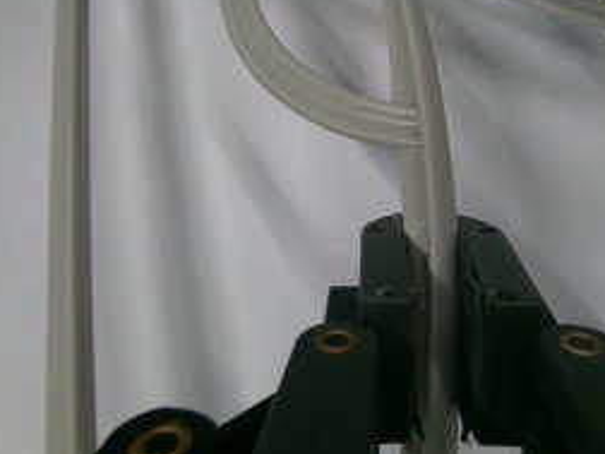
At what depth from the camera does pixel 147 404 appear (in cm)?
15.0

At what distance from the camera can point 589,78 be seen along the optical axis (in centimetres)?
15.2

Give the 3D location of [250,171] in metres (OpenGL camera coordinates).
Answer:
(-0.015, 0.017, -0.168)

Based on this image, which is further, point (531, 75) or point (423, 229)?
point (531, 75)

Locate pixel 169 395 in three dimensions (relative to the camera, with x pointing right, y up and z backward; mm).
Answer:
(-36, -46, -149)

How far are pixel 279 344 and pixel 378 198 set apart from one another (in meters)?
0.051

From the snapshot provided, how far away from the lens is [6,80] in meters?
0.205

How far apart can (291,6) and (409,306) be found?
0.148 m

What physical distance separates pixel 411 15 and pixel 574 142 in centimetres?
7.7

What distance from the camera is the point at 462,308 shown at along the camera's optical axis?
8.1cm

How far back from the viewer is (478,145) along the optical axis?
153mm

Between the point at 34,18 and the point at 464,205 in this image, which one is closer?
the point at 464,205

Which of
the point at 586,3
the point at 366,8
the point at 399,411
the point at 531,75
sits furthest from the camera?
the point at 366,8

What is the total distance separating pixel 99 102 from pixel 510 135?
0.457 ft

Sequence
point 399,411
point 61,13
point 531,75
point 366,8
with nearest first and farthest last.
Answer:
point 399,411, point 531,75, point 366,8, point 61,13

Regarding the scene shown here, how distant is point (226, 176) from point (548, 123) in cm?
10.1

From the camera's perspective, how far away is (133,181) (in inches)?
6.97

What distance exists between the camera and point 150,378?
0.500 ft

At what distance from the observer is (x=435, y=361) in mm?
82

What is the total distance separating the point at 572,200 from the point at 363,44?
0.281 ft

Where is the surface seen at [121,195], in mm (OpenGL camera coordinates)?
(-57, 10, -176)

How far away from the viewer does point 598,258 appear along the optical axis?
0.439ft
